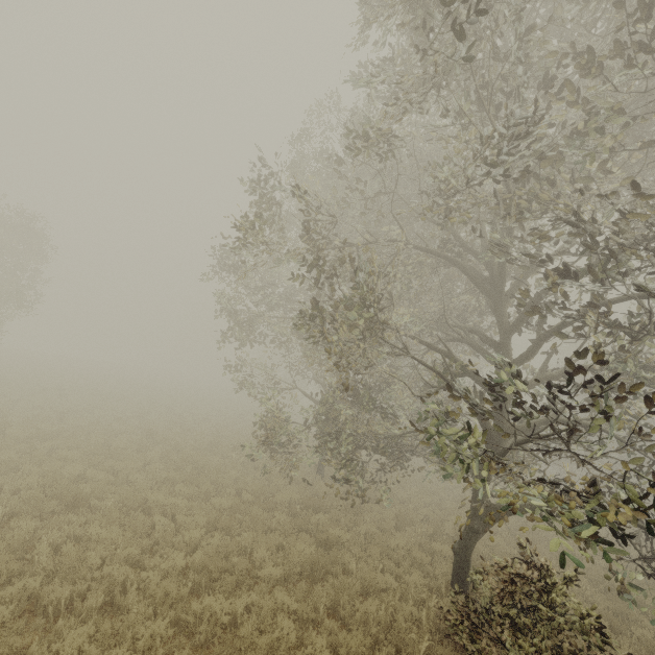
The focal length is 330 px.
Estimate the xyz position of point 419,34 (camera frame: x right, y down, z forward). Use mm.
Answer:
(1836, -5826, 6682)

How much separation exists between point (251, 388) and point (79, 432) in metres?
7.42

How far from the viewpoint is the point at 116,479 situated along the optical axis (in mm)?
10644

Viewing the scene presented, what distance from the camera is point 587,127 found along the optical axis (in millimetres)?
4822

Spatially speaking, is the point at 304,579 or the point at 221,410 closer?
the point at 304,579

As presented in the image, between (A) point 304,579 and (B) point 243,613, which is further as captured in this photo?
(A) point 304,579

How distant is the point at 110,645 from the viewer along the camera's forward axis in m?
5.07

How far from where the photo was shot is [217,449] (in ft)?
53.9

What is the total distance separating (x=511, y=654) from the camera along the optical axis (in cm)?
486

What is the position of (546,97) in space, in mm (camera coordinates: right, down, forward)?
(5111, -5377, 7852)

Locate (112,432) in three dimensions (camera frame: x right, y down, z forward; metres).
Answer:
(-10.30, 5.02, 15.89)

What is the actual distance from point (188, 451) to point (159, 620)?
10.6 metres

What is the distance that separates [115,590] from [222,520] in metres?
3.39

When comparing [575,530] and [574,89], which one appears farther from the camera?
[574,89]

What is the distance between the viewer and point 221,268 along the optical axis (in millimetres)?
14189

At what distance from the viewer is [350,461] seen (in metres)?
10.5

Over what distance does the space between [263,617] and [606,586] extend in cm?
1164

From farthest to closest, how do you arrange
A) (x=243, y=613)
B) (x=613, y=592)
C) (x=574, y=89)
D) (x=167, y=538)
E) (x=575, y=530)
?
1. (x=613, y=592)
2. (x=167, y=538)
3. (x=243, y=613)
4. (x=574, y=89)
5. (x=575, y=530)

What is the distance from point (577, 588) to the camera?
10130 millimetres

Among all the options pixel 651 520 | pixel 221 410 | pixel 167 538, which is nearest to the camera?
pixel 651 520
